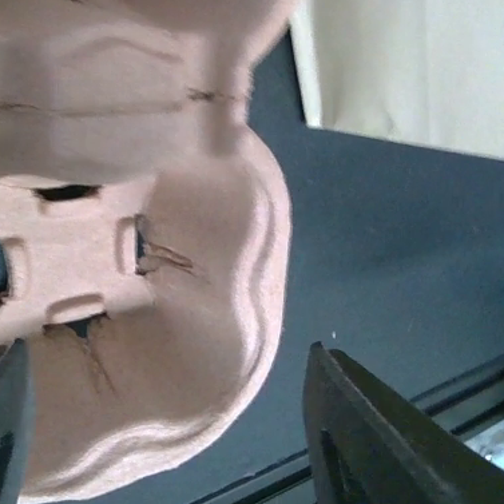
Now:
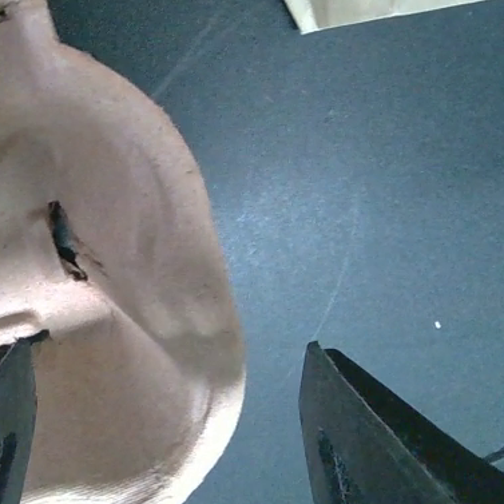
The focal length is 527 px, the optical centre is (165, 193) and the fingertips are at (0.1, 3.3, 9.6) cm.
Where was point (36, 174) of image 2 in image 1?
[139, 193]
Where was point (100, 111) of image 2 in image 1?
[257, 170]
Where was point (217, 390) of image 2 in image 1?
[263, 355]
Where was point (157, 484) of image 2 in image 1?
[211, 419]
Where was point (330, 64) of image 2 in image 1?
[316, 150]
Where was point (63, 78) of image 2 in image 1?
[246, 147]
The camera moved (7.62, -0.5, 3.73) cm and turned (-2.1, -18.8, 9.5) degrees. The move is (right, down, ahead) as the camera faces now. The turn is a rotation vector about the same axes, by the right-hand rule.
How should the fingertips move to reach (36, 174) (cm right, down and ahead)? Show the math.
Same point in image 1: (139, 193)
Lens distortion: small
Without the rotation = (139, 193) rotated by (2.1, 18.8, -9.5) degrees = (314, 163)
Shift in x = 314 - 36 = 278 px
Pixels from centre = 314 - 165 = 149 px
Depth = (focal length * move right - pixels from centre * move ahead) / shift = (527 * 7.62 - 149 * 3.73) / 278 = (4015.74 - 555.77) / 278 = 3459.97 / 278 = 12.4 cm
Right of the camera = (x - centre x) * depth / focal length = (36 - 165) * 12.4 / 527 = -3.0 cm
Down from the camera = (y - centre y) * depth / focal length = (174 - 193) * 12.4 / 527 = -0.4 cm
Offset = (right, down, depth) - fingertips = (-3.0, -0.4, 12.4) - (0.1, 3.3, 9.6) = (-3.1, -3.7, 2.8) cm
Between the fingers? no
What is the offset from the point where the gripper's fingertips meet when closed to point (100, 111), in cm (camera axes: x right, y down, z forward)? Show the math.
Same point in image 1: (257, 170)
Lens distortion: small
Without the rotation = (257, 170) rotated by (2.1, 18.8, -9.5) degrees = (445, 114)
Shift in x = 445 - 100 = 345 px
Pixels from centre = 445 - 165 = 280 px
Depth = (focal length * move right - pixels from centre * move ahead) / shift = (527 * 7.62 - 280 * 3.73) / 345 = (4015.74 - 1044.4) / 345 = 2971.34 / 345 = 8.6 cm
Right of the camera = (x - centre x) * depth / focal length = (100 - 165) * 8.6 / 527 = -1.1 cm
Down from the camera = (y - centre y) * depth / focal length = (111 - 193) * 8.6 / 527 = -1.3 cm
Offset = (right, down, depth) - fingertips = (-1.1, -1.3, 8.6) - (0.1, 3.3, 9.6) = (-1.2, -4.6, -1.0) cm
Between the fingers? no
